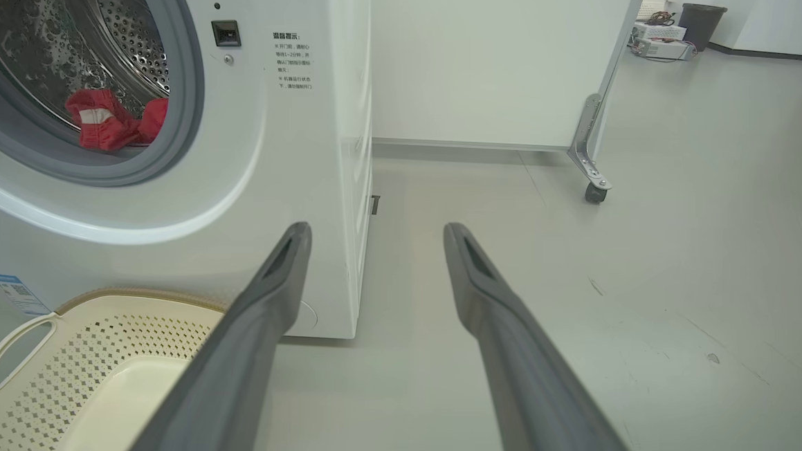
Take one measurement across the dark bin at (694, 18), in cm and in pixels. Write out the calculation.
True span ≈ 27.2 cm
Edges: (682, 12), (714, 30)
Apparent span = sqrt((714 - 682)^2 + (30 - 12)^2) = 37 px
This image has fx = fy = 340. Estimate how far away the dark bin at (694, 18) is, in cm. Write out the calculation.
Depth = focal length * true span / apparent span = 340 * 27.2 / 37 = 249.9 cm
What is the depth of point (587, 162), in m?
0.90
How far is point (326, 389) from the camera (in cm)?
50.6
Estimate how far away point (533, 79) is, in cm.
84.0
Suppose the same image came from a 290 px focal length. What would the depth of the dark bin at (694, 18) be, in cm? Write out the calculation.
Depth = focal length * true span / apparent span = 290 * 27.2 / 37 = 213.2 cm
